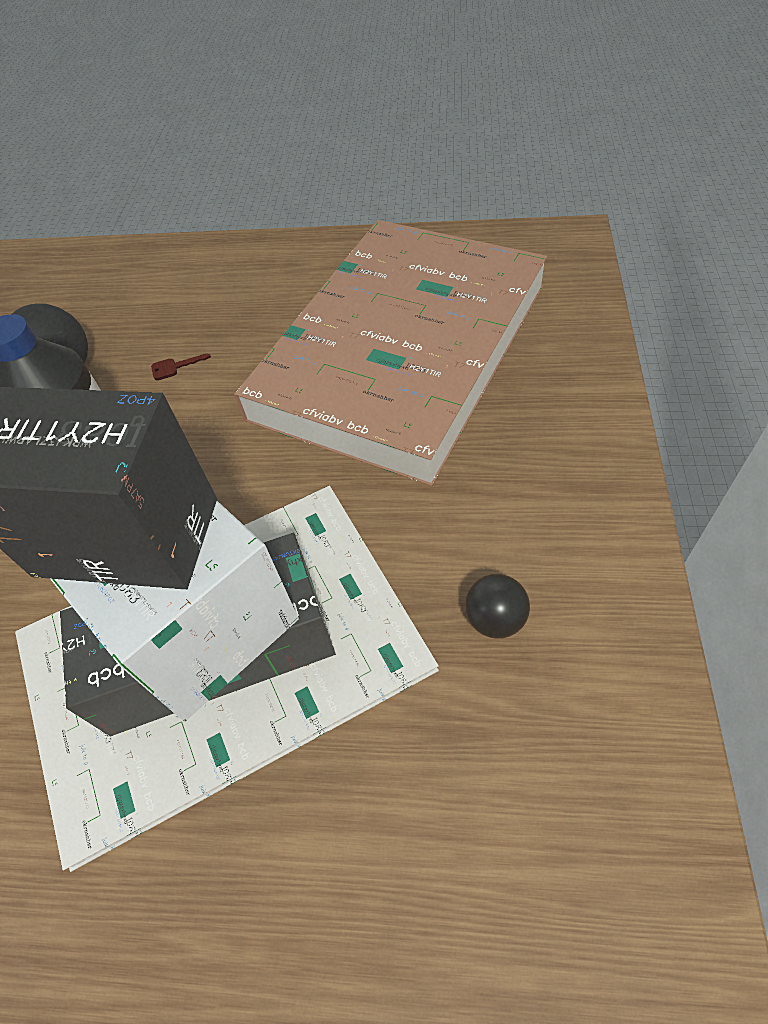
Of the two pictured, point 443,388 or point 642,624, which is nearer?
point 642,624

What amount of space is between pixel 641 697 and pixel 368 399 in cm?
27.8

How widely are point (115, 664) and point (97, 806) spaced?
86mm

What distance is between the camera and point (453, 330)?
53.1 cm

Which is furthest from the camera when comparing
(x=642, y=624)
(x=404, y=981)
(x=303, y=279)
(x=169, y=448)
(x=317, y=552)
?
(x=303, y=279)

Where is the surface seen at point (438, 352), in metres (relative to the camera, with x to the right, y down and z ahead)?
(0.043, -0.127, 0.518)

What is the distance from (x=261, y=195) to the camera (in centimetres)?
237.0

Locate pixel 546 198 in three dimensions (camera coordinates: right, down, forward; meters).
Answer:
(0.550, -1.062, 2.207)

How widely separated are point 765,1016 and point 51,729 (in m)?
0.402

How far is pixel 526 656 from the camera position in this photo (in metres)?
0.405

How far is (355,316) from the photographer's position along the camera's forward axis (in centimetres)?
55.1

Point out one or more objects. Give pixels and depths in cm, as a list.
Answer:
- box [100,487]: 22.6 cm
- key [171,366]: 57.8 cm

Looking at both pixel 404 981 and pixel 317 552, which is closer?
pixel 404 981

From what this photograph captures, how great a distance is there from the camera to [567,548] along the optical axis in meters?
0.446

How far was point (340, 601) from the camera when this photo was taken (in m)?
0.428

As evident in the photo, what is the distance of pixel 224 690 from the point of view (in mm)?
392

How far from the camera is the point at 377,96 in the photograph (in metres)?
2.723

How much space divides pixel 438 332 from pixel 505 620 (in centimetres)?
25.7
